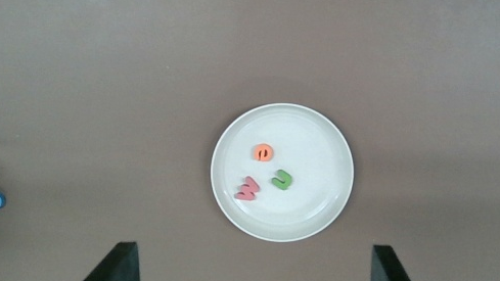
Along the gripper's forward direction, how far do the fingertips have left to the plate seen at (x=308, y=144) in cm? Approx. 39.7 cm.
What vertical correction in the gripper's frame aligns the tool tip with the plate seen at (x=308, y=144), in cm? 3.6 cm down.
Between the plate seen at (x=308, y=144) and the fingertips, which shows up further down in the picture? The fingertips.
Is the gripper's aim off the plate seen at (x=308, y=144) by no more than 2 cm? No.
